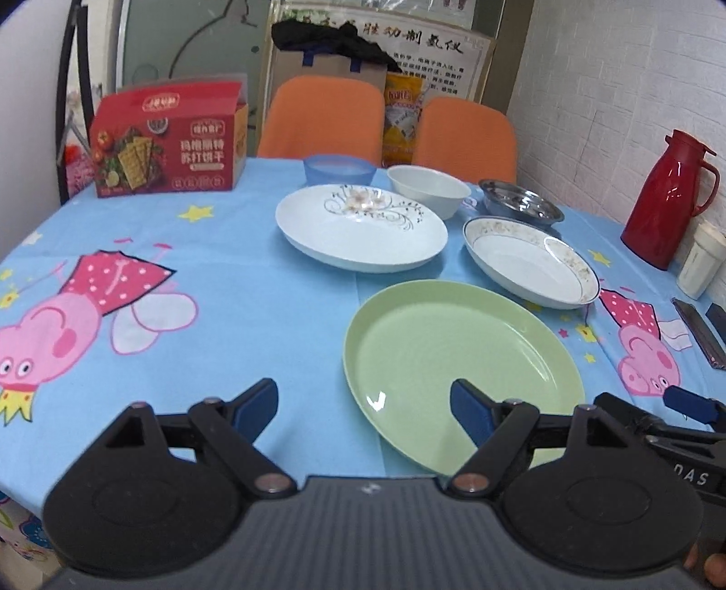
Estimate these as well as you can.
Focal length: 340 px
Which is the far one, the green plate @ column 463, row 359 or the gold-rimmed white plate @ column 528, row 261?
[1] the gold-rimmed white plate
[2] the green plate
[1]

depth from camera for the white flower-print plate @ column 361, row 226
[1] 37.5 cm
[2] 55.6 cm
[1]

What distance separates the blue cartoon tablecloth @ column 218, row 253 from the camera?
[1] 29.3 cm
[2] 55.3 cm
[1]

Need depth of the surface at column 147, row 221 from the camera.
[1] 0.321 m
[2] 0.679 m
[1]

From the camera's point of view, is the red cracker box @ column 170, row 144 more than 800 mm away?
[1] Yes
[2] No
[2]

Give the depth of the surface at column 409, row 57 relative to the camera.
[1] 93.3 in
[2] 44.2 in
[2]

